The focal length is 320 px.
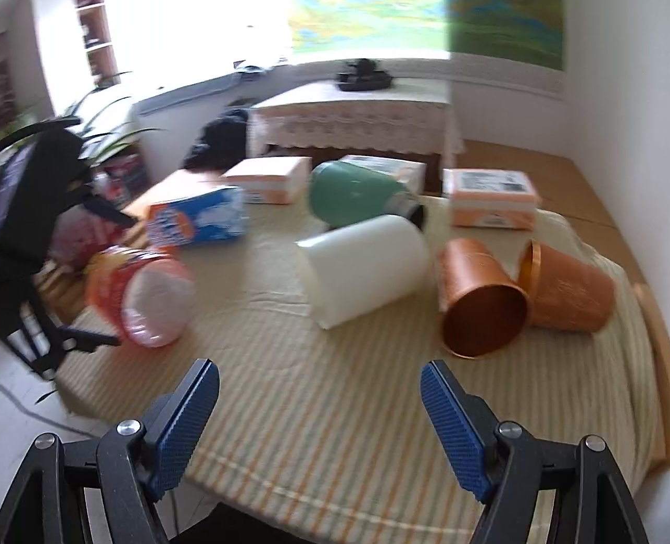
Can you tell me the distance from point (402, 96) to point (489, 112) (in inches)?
28.89

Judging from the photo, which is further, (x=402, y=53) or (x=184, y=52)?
(x=184, y=52)

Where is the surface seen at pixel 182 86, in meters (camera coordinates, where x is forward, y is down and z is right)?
(1.774, -1.299, -1.032)

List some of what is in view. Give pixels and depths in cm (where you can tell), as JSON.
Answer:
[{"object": "green cup", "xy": [354, 195], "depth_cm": 31.6}, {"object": "lace-covered table", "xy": [354, 120]}, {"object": "blue carton", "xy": [200, 224], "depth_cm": 35.6}, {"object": "white cup", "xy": [364, 271], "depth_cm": 23.7}, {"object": "plant", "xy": [111, 147]}]

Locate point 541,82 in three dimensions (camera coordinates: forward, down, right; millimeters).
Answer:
(1142, -938, 1032)

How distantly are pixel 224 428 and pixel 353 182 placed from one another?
25.8 cm

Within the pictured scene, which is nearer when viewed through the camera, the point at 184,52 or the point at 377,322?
the point at 377,322

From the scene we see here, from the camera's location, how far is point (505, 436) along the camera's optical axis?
0.07 metres

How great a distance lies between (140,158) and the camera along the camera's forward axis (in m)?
2.27

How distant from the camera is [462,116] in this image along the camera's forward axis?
4.703 feet

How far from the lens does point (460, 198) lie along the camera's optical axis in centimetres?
34.4

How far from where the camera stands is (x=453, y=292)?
0.21 m

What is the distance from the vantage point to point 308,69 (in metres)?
1.50

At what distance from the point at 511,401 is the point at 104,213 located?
0.35m

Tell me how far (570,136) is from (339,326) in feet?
5.75

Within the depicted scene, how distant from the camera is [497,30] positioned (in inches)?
41.67

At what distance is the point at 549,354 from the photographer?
0.722 feet

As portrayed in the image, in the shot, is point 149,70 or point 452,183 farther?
point 149,70
